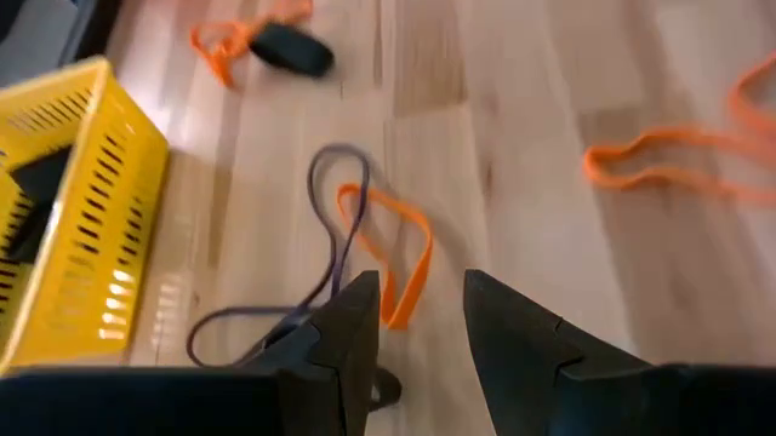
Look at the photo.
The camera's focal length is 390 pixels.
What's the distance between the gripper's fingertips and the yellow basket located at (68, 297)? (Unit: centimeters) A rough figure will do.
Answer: 16 centimeters
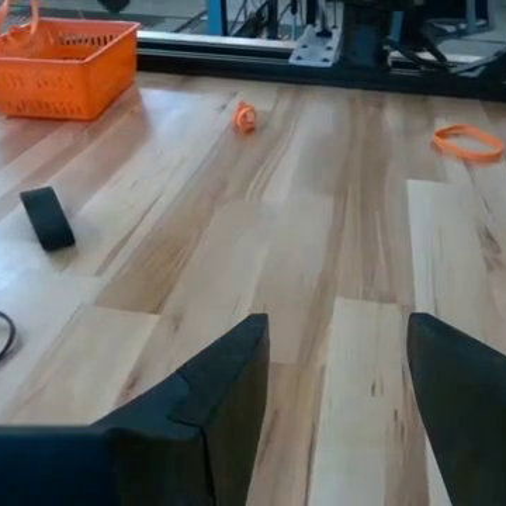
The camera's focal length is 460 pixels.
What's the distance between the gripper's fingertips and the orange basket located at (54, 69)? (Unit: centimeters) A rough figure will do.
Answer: 39 centimeters
